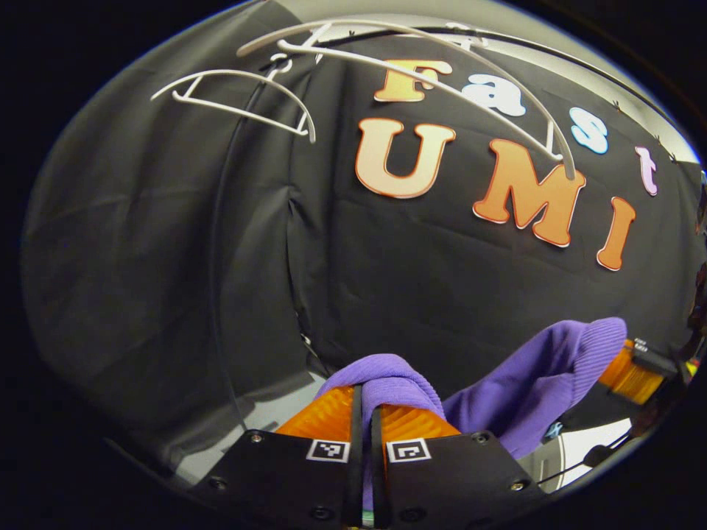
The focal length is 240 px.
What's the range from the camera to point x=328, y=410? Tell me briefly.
It's about 0.093 m away.
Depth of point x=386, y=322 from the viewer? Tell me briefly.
Depth: 0.833 m.
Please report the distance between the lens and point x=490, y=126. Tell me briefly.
About 0.493 m from the camera.
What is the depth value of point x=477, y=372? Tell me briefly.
Close to 0.721 m.
